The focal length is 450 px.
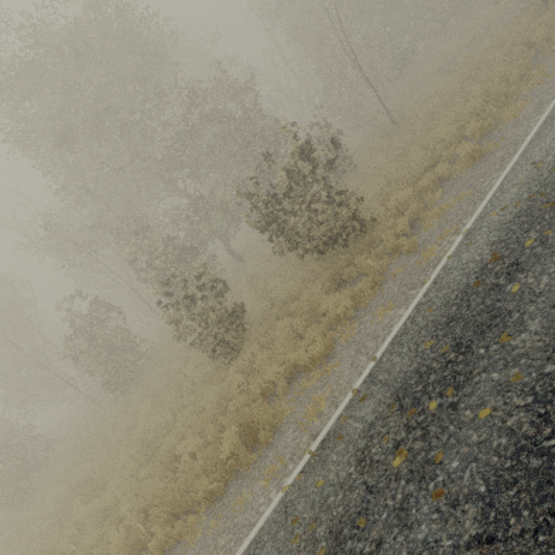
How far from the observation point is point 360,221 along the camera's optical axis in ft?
41.1

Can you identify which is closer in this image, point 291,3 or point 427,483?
point 427,483

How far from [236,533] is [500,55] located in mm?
18120

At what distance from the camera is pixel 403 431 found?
541 cm

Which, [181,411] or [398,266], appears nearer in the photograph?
[398,266]

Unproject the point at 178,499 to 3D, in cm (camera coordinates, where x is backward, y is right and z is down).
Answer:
(-813, -191, 429)

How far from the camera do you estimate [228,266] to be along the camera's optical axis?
27320 mm

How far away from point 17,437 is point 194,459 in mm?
17154

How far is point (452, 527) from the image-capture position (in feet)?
12.7

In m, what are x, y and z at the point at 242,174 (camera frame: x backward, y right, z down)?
(-22.10, -1.67, -4.61)

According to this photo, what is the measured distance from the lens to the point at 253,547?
5754mm

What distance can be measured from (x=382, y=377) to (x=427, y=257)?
3401 millimetres

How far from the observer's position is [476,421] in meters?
4.69

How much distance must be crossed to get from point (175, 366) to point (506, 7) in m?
24.3

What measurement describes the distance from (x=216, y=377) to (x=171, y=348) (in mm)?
8177

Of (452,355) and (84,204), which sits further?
(84,204)

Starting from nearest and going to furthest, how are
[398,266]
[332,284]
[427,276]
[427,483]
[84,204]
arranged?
[427,483]
[427,276]
[398,266]
[332,284]
[84,204]

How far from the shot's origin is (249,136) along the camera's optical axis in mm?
22509

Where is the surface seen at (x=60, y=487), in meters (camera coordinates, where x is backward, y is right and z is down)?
(-15.77, -8.13, 7.89)

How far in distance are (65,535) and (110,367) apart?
10.0 meters

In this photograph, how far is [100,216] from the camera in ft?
74.1

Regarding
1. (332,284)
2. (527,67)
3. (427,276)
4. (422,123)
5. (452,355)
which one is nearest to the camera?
(452,355)

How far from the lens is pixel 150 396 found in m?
16.8
